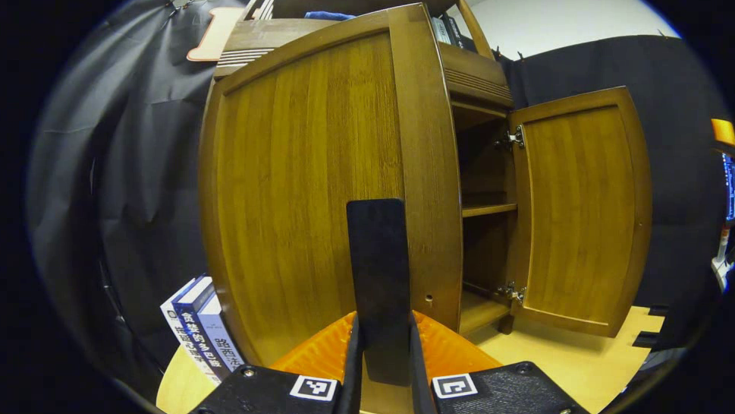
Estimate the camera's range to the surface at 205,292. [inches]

About 12 in from the camera.

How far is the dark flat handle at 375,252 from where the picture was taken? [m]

Depth: 0.10 m.

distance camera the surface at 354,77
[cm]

It's 13 cm away.

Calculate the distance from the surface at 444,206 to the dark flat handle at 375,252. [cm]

approx 5 cm

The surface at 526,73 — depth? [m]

About 0.95 m from the camera.

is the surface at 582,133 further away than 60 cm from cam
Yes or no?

No.

